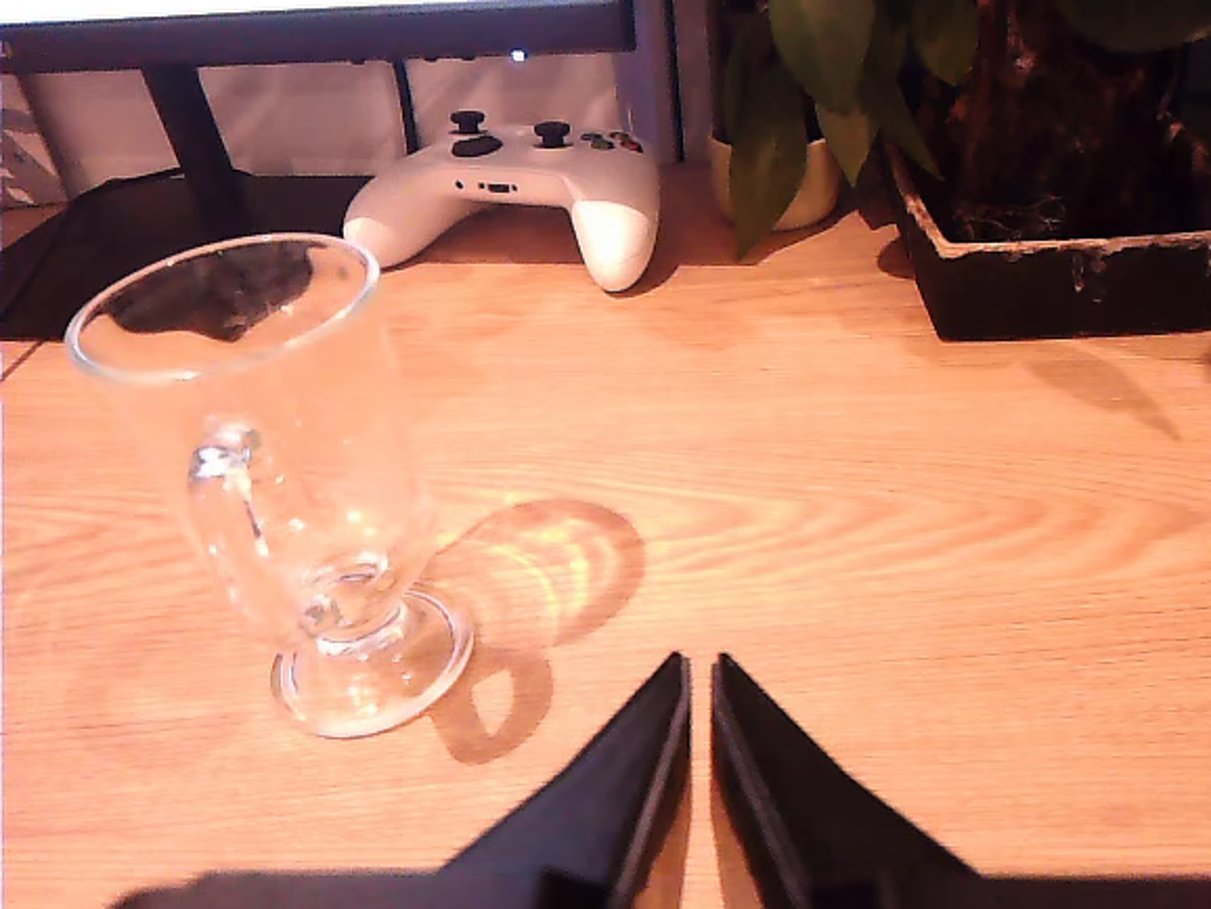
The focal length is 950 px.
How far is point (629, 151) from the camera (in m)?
0.46
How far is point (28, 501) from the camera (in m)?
0.35
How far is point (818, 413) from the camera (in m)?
0.35
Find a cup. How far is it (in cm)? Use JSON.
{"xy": [323, 499], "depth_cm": 20.7}
